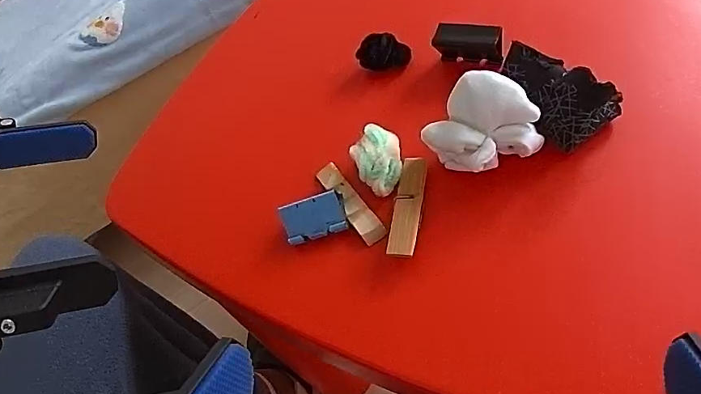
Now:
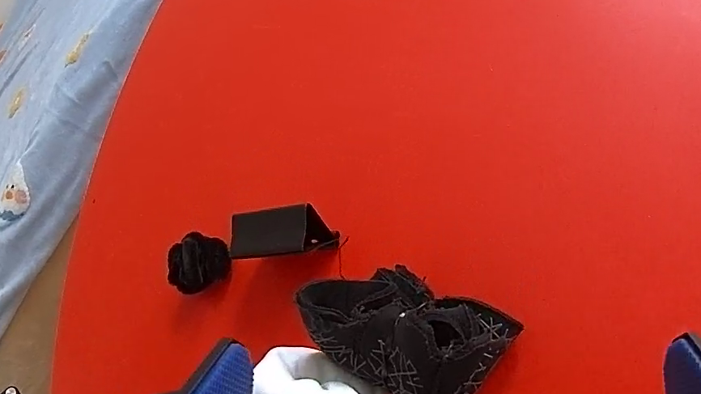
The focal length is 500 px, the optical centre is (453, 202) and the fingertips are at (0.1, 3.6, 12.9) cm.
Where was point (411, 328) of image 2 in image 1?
[580, 69]
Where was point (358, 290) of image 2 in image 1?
[541, 57]
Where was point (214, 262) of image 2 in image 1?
[399, 54]
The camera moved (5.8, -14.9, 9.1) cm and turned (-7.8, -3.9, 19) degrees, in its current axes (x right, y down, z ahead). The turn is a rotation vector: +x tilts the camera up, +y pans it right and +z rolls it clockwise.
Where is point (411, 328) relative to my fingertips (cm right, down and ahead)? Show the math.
In image 1: (580, 69)
Lens distortion: small
Corrected for the turn = (580, 69) rotated by (7.8, 3.9, -19) degrees = (558, -52)
Disparity in y = -52 - 328 = -380 px
Pixels from centre = -52 - 202 = -254 px
Depth = (focal length · move down - pixels from centre · move ahead) / disparity = (500 · (-14.9) - (-254) · 9.1) / (-380) = (-7450 - (-2311.4)) / (-380) = -5138.6 / (-380) = 13.5 cm
Right of the camera = (x - centre x) · depth / focal length = (411 - 453) · 13.5 / 500 = -1.1 cm
Down from the camera = (y - centre y) · depth / focal length = (328 - 202) · 13.5 / 500 = 3.4 cm
From the fingertips = (right, down, depth) - fingertips = (-1.1, 3.4, 13.5) - (0.1, 3.6, 12.9) = (-1.2, -0.2, 0.6) cm
If I closed now, would that point be between the fingertips? maybe
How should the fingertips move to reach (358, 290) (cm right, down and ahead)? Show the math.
In image 1: (541, 57)
Lens distortion: small
Corrected for the turn = (541, 57) rotated by (7.8, 3.9, -19) degrees = (514, -50)
Disparity in y = -50 - 290 = -340 px
Pixels from centre = -50 - 202 = -252 px
Depth = (focal length · move down - pixels from centre · move ahead) / disparity = (500 · (-14.9) - (-252) · 9.1) / (-340) = (-7450 - (-2293.2)) / (-340) = -5156.8 / (-340) = 15.2 cm
Right of the camera = (x - centre x) · depth / focal length = (358 - 453) · 15.2 / 500 = -2.9 cm
Down from the camera = (y - centre y) · depth / focal length = (290 - 202) · 15.2 / 500 = 2.7 cm
From the fingertips = (right, down, depth) - fingertips = (-2.9, 2.7, 15.2) - (0.1, 3.6, 12.9) = (-3.0, -0.9, 2.3) cm
If I closed now, would that point be between the fingertips? no
